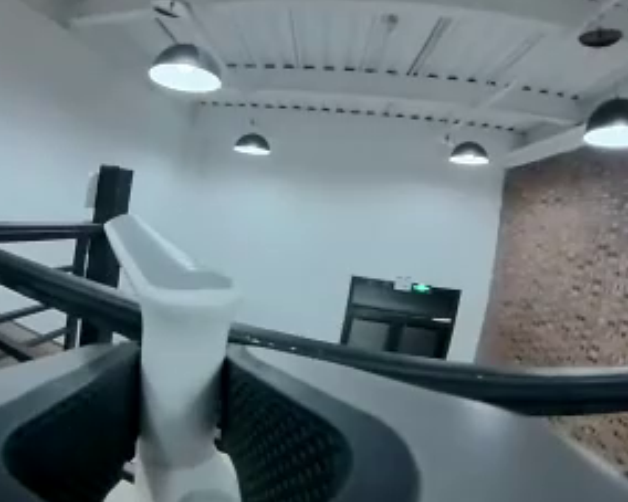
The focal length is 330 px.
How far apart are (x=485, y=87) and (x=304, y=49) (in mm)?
2322

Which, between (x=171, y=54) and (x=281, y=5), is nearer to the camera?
(x=171, y=54)

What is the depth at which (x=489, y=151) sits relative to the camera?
579.7 centimetres

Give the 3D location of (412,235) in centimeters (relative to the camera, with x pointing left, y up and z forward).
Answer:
(-166.3, 23.3, 595.0)

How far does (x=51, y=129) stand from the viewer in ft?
7.349

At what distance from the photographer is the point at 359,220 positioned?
5.853 m

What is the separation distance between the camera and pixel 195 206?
5675 millimetres

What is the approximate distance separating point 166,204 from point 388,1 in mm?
4392

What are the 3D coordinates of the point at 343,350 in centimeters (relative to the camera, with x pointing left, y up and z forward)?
(-5.4, -16.7, 59.4)

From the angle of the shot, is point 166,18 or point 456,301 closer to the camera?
point 166,18

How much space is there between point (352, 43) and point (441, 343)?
5318 millimetres

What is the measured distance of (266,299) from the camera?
19.659 feet

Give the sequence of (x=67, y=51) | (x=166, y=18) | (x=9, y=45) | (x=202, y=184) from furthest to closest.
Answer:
(x=202, y=184)
(x=166, y=18)
(x=67, y=51)
(x=9, y=45)

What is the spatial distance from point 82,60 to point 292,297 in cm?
488.5

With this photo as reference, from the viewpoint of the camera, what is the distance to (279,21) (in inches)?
109.39

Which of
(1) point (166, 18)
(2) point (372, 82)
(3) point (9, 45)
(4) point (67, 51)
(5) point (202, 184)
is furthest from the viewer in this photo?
(5) point (202, 184)

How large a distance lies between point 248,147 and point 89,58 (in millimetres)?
2424

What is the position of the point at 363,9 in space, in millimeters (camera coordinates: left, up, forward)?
(-485, 1703, 2148)

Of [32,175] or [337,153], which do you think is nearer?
[32,175]

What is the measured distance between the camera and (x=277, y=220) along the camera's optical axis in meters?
5.791

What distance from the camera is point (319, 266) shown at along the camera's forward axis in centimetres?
595.7

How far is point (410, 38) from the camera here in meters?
3.044

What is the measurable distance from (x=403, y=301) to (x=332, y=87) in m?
3.920
